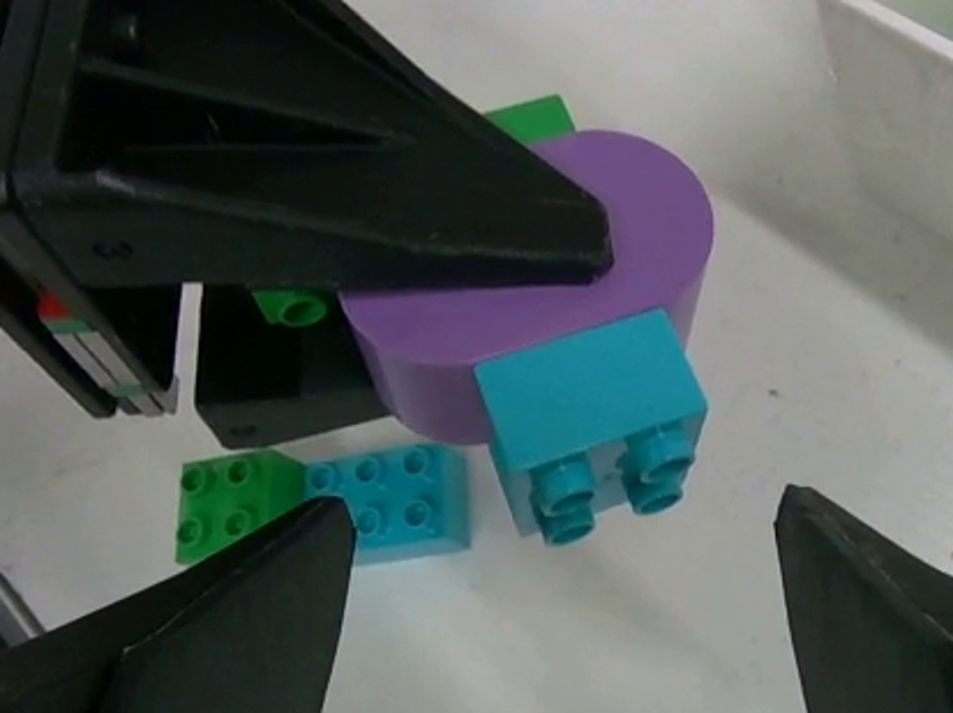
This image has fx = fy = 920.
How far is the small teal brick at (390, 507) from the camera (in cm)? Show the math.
Actual size ≈ 3.4 cm
Edges: (382, 452), (398, 559)
Size in the image = √((398 - 382)² + (559 - 452)²) = 108 px
Distance from the camera = focal length · actual size / size in the image = 920 · 3.4 / 108 = 29.0 cm
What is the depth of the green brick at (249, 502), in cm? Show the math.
Actual size ≈ 3.7 cm
Edges: (178, 515), (303, 493)
Size in the image = √((303 - 178)² + (515 - 493)²) = 127 px
Distance from the camera = focal length · actual size / size in the image = 920 · 3.7 / 127 = 26.8 cm
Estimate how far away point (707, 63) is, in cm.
32.5
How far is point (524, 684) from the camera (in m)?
0.268
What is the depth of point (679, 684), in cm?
25.7
